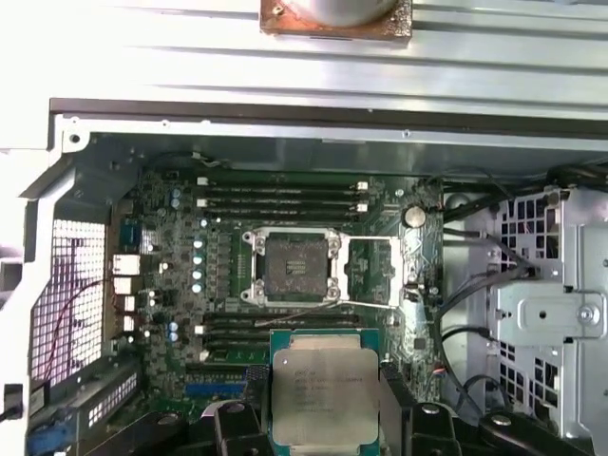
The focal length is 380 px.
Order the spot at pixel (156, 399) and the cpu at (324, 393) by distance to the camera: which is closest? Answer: cpu at (324, 393)
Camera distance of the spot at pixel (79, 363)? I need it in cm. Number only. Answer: 27.9
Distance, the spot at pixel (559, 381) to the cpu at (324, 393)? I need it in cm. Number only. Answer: 24.7
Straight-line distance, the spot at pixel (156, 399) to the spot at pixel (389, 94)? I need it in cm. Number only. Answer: 38.0
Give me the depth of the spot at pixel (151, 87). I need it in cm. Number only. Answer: 38.2
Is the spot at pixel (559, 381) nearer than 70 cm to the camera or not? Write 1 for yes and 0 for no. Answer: 1
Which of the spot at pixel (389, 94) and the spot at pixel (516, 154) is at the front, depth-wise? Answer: spot at pixel (516, 154)
